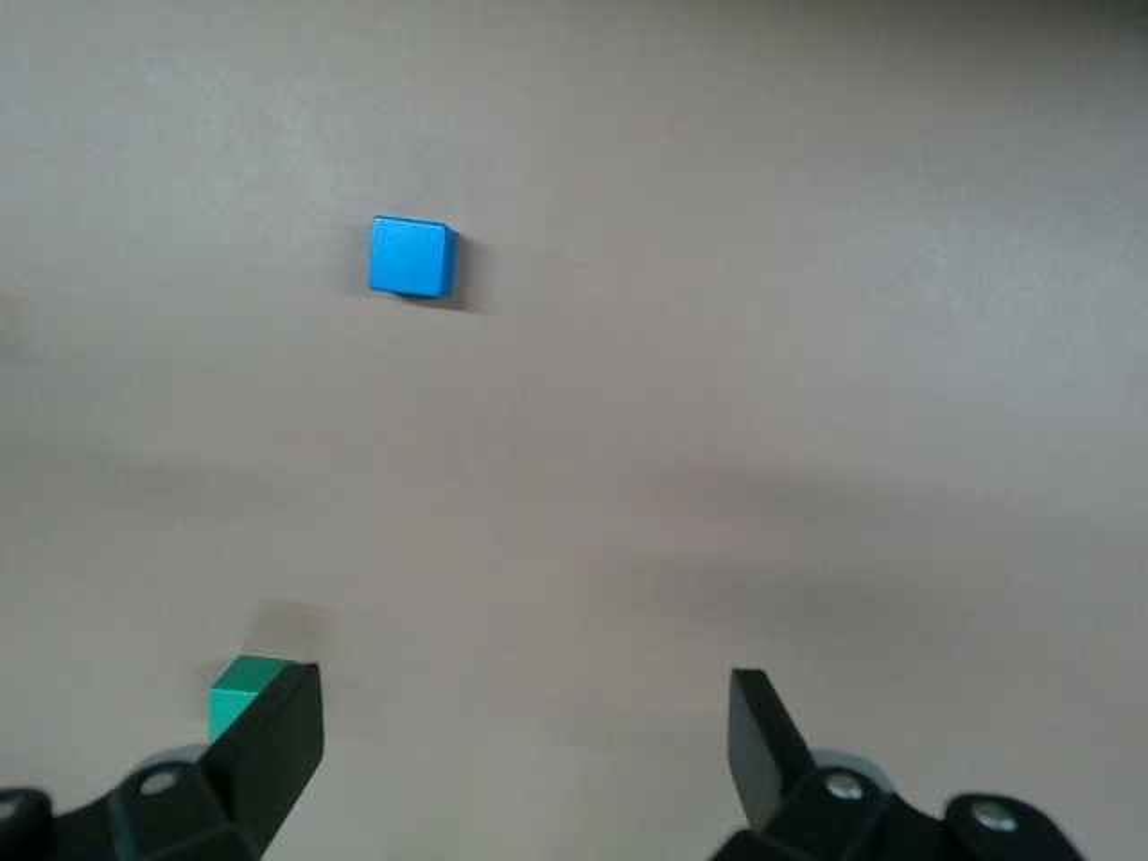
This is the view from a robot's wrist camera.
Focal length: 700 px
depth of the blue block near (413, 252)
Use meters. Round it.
0.46 meters
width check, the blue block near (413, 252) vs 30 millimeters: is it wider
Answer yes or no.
yes
